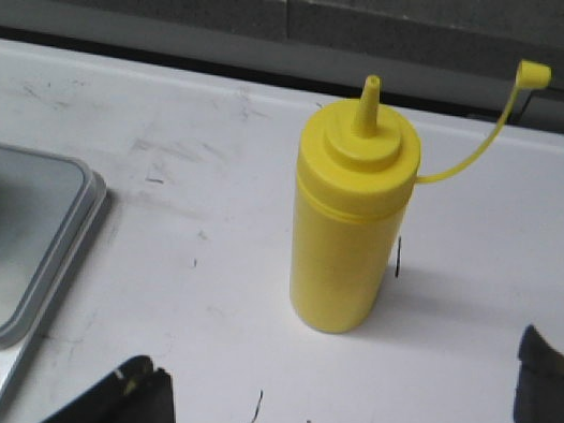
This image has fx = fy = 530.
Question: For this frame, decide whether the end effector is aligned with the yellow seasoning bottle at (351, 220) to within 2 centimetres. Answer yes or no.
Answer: yes

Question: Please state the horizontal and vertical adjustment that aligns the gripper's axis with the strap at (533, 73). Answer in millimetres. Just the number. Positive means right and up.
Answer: 77, 60

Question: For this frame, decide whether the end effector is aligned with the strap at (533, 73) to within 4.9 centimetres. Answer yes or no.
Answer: no

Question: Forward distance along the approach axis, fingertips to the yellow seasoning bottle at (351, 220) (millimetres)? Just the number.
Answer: 146

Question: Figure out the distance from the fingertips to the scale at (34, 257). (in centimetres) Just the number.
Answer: 30.7

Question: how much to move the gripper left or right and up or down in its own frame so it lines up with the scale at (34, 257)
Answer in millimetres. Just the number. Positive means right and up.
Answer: -199, -59

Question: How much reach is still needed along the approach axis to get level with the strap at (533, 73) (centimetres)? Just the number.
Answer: 12.4

